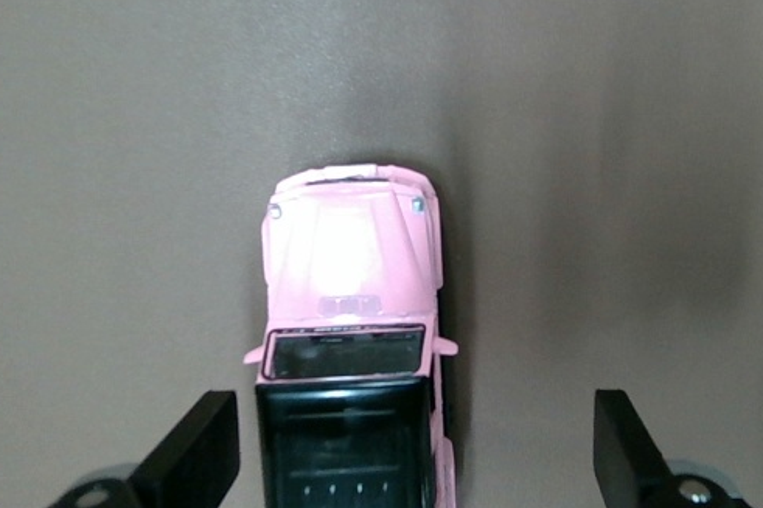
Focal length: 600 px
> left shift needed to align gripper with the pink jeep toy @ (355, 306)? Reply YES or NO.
YES
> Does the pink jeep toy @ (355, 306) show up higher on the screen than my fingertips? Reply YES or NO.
YES
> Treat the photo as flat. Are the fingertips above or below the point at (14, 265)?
below
